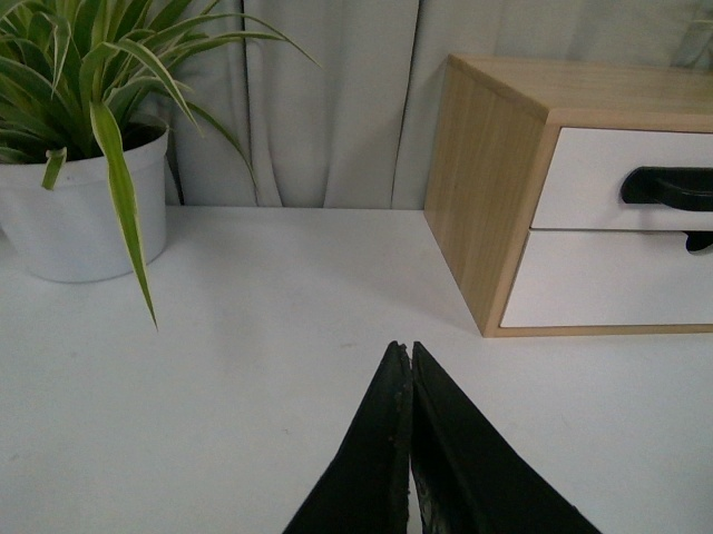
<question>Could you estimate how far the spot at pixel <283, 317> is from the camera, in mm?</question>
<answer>It's roughly 428mm from the lens.</answer>
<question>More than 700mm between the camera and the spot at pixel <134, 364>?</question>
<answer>No</answer>
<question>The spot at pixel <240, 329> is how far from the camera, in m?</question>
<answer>Roughly 0.410m from the viewpoint.</answer>
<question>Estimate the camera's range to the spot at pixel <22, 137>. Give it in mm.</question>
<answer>Roughly 360mm.</answer>
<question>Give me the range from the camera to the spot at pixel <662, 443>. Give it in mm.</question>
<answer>Maybe 324mm.</answer>
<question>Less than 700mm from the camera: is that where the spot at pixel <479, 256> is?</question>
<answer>Yes</answer>
